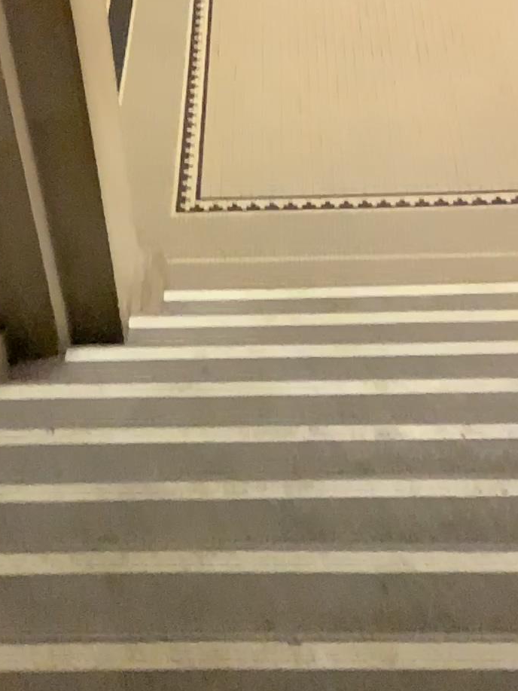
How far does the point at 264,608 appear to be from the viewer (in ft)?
7.46

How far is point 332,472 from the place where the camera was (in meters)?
2.91

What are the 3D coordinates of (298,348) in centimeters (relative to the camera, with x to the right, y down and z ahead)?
(13, 1, 383)

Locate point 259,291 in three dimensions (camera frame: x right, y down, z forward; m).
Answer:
(0.00, -0.20, 4.45)

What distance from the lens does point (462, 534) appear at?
2556 mm

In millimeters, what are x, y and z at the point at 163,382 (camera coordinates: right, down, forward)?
(-284, 109, 3521)

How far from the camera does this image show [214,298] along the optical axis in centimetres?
440

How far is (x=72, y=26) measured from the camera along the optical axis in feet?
11.0

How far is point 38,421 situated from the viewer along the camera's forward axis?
322 centimetres

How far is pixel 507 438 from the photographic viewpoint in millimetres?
3054

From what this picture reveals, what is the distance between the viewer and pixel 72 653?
2121 millimetres

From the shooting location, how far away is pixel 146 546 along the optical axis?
2534 millimetres
